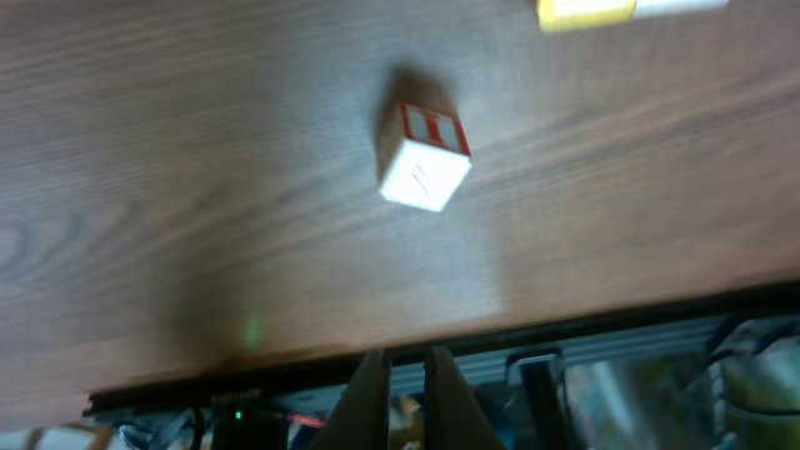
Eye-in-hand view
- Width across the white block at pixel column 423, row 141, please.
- 3.8 centimetres
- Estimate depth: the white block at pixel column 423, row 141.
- 15.5 centimetres
